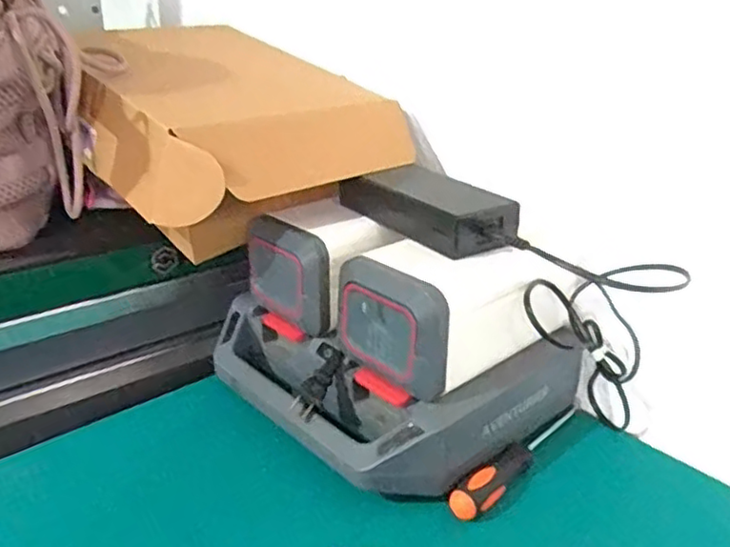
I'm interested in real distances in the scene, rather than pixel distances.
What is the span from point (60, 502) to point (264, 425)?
0.18 meters

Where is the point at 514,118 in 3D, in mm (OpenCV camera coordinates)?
(389, -404, 1710)

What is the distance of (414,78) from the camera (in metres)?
1.71

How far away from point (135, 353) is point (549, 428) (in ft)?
1.40

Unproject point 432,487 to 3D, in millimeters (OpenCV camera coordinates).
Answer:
(51, 163, 499)

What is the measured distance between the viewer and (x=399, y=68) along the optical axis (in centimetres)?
166.3

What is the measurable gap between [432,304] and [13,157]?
1.309 ft

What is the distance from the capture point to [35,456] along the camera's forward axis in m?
0.55

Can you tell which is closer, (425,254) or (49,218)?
(425,254)

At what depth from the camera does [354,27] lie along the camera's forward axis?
5.188 feet

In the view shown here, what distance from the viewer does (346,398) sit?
1.794 ft

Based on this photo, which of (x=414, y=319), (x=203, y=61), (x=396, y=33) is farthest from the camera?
(x=396, y=33)

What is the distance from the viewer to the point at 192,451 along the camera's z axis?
58.7 cm

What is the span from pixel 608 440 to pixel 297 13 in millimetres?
1224

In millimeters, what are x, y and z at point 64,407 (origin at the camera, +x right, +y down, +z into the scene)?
(-302, 135, 660)

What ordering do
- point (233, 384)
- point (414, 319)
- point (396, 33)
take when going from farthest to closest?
point (396, 33) > point (233, 384) > point (414, 319)

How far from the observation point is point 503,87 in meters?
1.65

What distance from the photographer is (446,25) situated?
1608 millimetres

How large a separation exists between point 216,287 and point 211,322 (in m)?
0.04

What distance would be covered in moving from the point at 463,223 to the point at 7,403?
0.46 m

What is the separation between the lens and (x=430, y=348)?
0.47 meters

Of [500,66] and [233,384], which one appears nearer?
[233,384]

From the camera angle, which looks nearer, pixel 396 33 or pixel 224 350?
pixel 224 350
